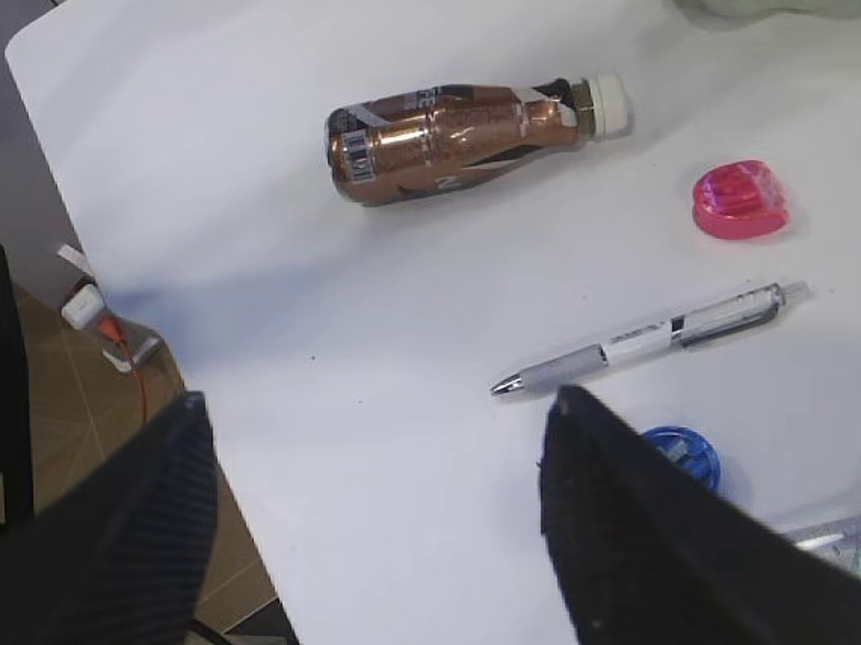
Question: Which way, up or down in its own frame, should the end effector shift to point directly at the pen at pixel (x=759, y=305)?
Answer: Down.

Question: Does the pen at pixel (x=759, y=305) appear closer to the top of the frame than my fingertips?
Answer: Yes.

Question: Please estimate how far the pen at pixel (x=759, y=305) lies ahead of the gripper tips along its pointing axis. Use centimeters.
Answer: 19.2 cm.

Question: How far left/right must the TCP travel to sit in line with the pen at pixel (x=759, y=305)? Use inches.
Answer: 7.0 in right.

